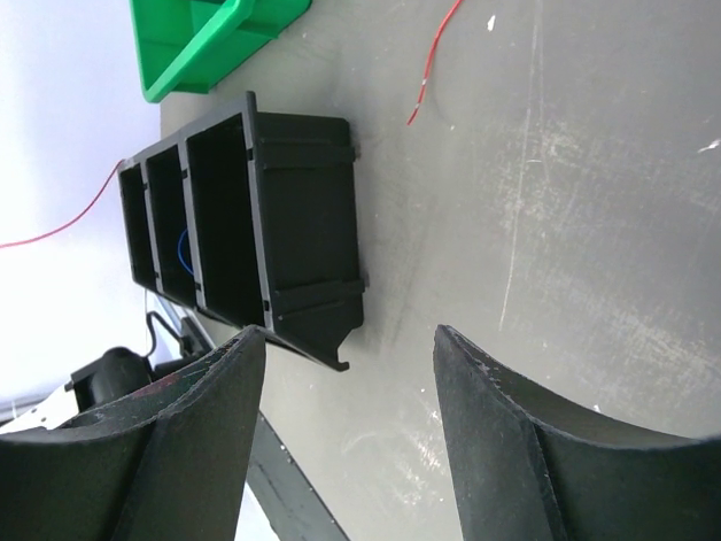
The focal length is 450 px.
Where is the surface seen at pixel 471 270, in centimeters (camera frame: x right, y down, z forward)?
(6.1, 0.0, 24.6)

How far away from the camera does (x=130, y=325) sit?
833mm

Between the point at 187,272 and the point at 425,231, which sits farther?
the point at 187,272

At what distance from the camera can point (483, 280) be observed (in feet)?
0.789

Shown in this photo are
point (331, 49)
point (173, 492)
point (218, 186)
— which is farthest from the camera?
point (218, 186)

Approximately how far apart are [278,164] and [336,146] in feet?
0.154

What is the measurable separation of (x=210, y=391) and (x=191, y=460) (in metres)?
0.014

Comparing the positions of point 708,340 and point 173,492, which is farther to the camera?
point 708,340

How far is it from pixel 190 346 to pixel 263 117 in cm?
45.7

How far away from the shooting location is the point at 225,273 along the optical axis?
0.365m

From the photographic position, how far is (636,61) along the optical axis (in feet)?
0.562

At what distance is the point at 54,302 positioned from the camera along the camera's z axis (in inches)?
28.77

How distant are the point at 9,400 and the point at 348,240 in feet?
2.567

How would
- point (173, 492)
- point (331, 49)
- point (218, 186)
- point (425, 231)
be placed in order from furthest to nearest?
point (218, 186) > point (331, 49) > point (425, 231) > point (173, 492)

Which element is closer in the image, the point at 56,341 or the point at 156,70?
the point at 156,70

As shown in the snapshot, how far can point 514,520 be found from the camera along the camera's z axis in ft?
0.246

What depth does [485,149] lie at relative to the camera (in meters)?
0.229

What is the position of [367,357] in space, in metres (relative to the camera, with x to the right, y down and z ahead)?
(0.005, 0.064, 0.330)

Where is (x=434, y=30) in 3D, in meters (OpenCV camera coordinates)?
(0.040, -0.130, 0.243)

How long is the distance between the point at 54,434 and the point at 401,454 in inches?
11.23

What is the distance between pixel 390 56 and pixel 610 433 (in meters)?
0.255

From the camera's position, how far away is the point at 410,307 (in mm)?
288

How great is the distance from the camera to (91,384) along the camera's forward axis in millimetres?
496
